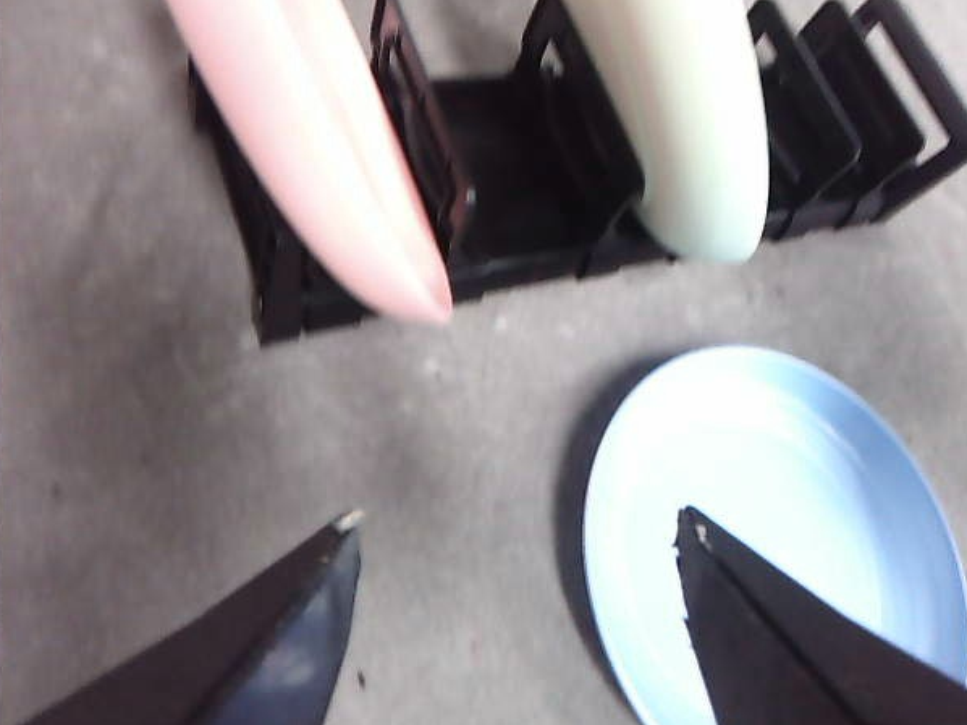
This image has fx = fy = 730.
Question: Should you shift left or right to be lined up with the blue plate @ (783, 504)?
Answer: right

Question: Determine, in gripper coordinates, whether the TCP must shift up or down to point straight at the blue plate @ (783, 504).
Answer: down

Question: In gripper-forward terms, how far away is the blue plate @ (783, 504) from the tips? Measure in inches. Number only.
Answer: 8.5

